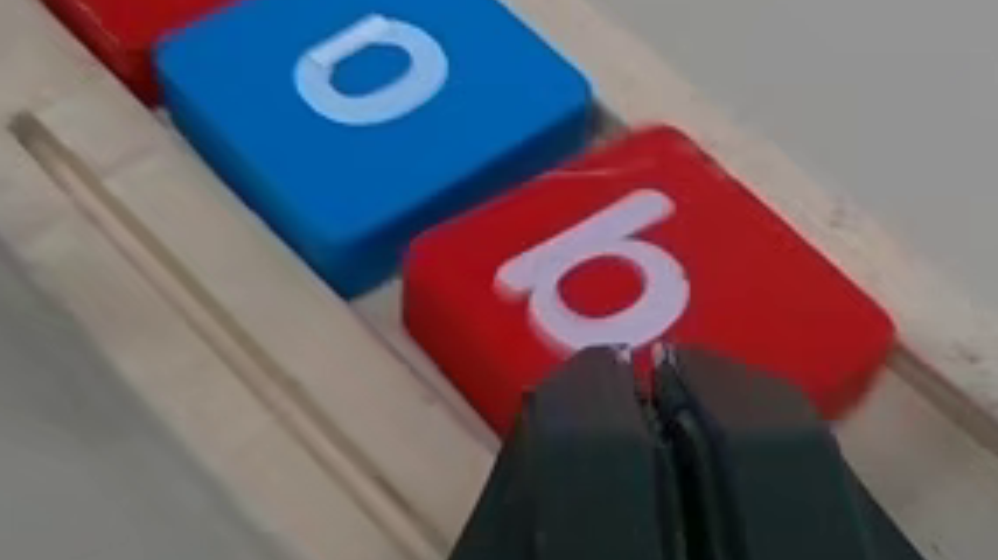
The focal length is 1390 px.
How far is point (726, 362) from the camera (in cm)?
9.7
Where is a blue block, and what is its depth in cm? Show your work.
Pixel: (362, 96)
Edges: (232, 187), (502, 6)
Apparent size = sqrt((502 - 232)^2 + (187 - 6)^2) = 325 px
Real size ≈ 3.0 cm
Distance from the camera = focal length * real size / apparent size = 1390 * 3.0 / 325 = 12.8 cm
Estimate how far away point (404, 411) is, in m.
0.108
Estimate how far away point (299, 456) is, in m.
0.106
